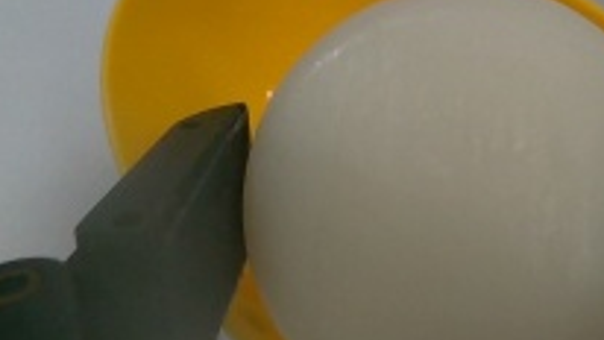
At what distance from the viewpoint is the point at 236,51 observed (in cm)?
12.7

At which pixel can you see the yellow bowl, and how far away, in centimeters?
(183, 30), 12.3 centimeters

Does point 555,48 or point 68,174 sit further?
point 68,174

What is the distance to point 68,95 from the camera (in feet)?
0.604

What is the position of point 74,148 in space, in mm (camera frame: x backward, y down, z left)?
(-181, -6, 59)

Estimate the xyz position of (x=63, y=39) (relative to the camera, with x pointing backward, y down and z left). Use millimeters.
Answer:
(-188, -37, 66)

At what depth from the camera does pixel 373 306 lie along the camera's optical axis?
0.076m

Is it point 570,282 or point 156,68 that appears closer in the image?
point 570,282

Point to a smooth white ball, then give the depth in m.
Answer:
(467, 206), 0.072 m

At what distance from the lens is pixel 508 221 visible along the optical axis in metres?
0.071

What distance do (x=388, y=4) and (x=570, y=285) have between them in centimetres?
4.2

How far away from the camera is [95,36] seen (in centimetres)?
18.5

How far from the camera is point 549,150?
7.1 centimetres

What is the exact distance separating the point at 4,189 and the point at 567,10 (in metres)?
0.157

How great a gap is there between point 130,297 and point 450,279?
3.4cm

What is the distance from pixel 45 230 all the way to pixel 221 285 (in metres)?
0.109

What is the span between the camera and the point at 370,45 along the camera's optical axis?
3.11 inches

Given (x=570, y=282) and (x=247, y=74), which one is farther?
(x=247, y=74)

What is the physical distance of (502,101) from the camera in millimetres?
73
